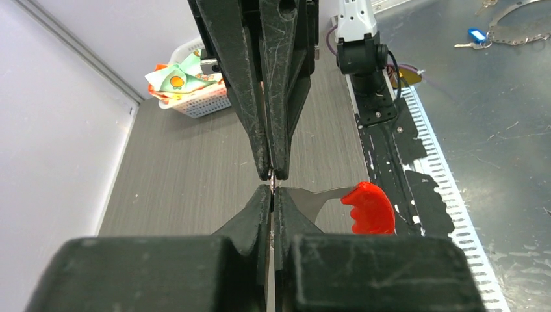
Estimate the camera's range to the spot at pixel column 123, row 103.
(a) 4214 millimetres
(b) 2020 millimetres
(c) 969 millimetres
(d) 8789 millimetres
(c) 969 millimetres
Estimate the camera's range to the spot at pixel column 168, row 59.
(a) 1497 millimetres
(b) 542 millimetres
(c) 2489 millimetres
(d) 901 millimetres
(d) 901 millimetres
Estimate the camera's range to the spot at pixel column 154, row 215.
(a) 247 millimetres
(b) 1152 millimetres
(c) 690 millimetres
(d) 413 millimetres
(c) 690 millimetres
Estimate the camera's range to the spot at pixel column 187, row 194.
(a) 1428 millimetres
(b) 681 millimetres
(c) 2994 millimetres
(b) 681 millimetres
Estimate the camera's range to the spot at pixel column 145, row 175.
(a) 2410 millimetres
(b) 1371 millimetres
(c) 780 millimetres
(d) 4235 millimetres
(c) 780 millimetres
